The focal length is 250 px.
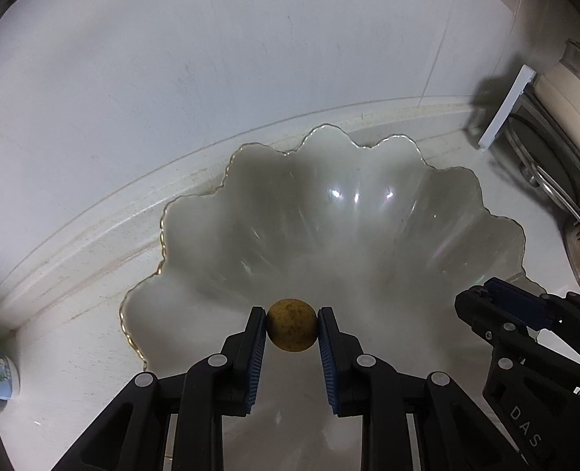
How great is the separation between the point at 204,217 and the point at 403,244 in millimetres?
154

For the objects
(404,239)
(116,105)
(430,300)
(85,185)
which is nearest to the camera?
(116,105)

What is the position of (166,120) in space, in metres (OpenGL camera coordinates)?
(-0.082, 0.078, -0.137)

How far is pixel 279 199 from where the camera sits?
17.6 centimetres

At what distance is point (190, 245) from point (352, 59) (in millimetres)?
187

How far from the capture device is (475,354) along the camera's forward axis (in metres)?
0.14

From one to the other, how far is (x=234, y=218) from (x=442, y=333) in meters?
0.18

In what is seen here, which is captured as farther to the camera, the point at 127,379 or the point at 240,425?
the point at 127,379

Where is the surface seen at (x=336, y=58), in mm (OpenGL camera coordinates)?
(36, 139, -155)

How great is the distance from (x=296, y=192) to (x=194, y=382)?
0.14 m

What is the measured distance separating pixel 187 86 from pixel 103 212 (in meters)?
0.12

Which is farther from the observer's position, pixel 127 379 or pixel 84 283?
pixel 84 283

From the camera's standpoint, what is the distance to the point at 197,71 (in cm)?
12.1

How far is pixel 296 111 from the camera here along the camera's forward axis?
0.615 ft

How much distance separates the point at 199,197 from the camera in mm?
144

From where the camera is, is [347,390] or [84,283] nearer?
[347,390]

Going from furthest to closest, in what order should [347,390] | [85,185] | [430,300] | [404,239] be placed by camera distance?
[404,239] → [430,300] → [85,185] → [347,390]

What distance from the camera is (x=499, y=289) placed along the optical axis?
109 mm

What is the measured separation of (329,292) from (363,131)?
15.8 centimetres

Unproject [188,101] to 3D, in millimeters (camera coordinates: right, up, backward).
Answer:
(-66, 88, -135)

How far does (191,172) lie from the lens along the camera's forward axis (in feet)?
0.59

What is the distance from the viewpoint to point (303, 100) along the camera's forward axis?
18.1 centimetres

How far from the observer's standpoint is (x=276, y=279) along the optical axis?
179mm
